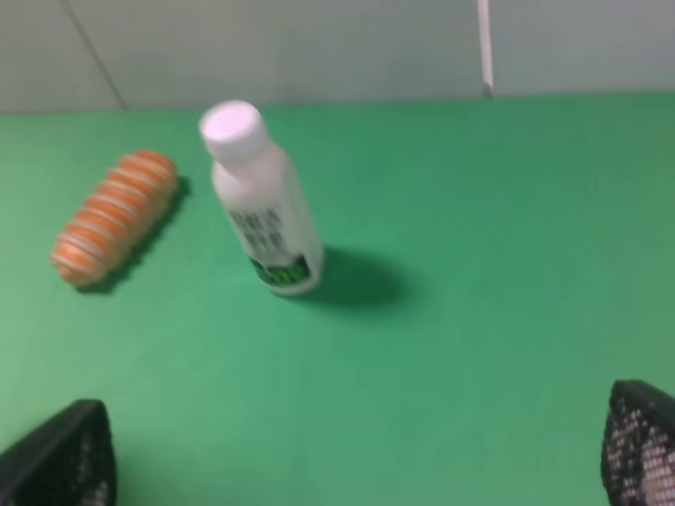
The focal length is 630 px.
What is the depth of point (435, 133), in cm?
59.3
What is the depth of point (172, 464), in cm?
42.5
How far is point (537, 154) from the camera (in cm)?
54.8
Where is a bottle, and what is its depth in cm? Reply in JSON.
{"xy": [256, 183], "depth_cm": 40.9}
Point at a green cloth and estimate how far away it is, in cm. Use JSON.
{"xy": [498, 232], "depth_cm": 49.8}
